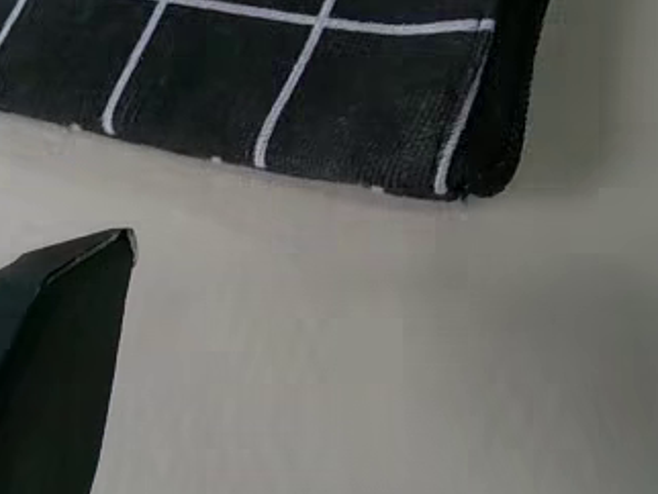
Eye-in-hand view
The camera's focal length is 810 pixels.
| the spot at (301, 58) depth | 153 mm |
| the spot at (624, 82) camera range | 138 mm |
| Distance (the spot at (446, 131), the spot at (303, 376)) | 48 mm |
